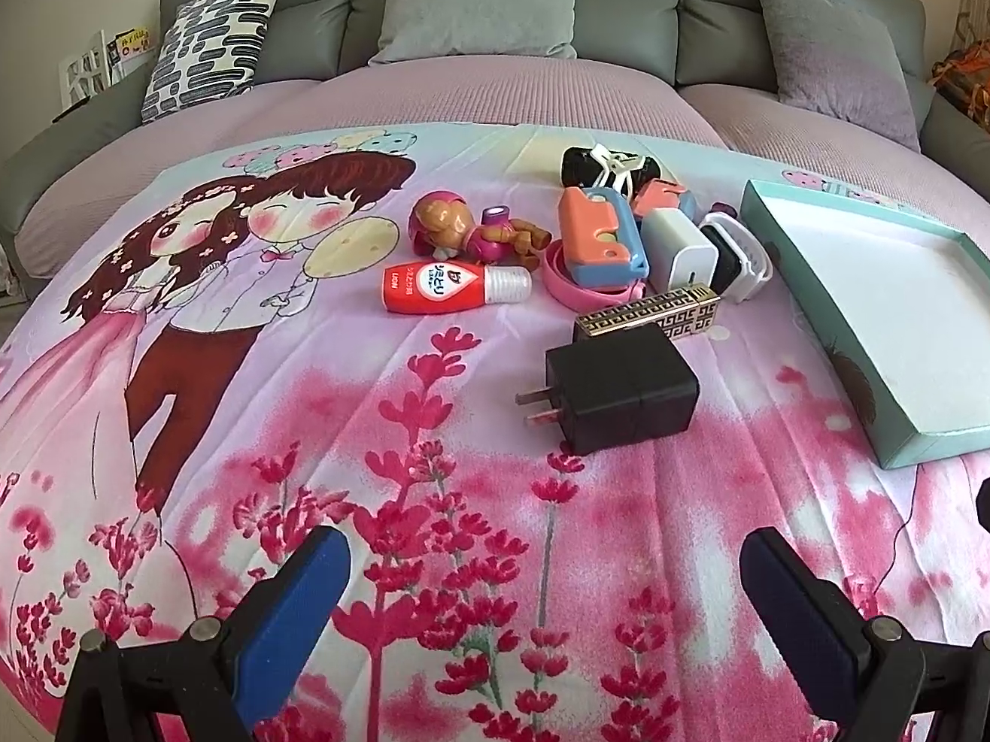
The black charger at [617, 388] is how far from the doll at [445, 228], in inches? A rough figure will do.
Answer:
5
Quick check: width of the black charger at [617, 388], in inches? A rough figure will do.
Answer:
2
